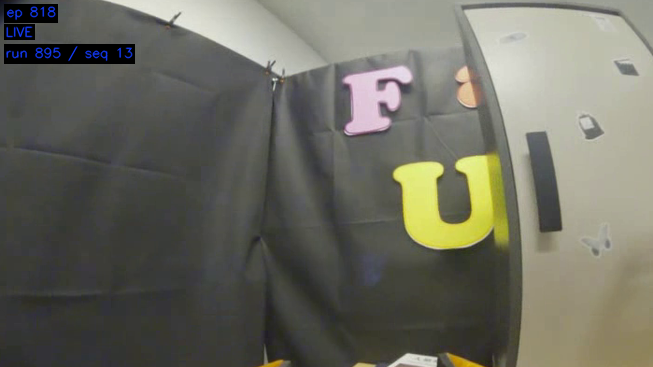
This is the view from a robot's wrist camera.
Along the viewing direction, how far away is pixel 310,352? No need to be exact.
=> That's 37 in.
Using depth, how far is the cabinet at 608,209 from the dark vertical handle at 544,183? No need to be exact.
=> Estimated: 5 in.
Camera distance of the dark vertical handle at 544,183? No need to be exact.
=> I'd say 12 in.
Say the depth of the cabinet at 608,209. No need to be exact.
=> 11 in or so.
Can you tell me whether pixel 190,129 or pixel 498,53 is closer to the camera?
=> Pixel 498,53 is nearer.
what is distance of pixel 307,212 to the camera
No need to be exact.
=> Its depth is about 42 in.
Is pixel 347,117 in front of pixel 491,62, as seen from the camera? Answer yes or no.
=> no
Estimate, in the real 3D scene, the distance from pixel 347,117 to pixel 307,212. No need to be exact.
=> It's about 18 in.
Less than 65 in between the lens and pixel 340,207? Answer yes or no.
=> yes
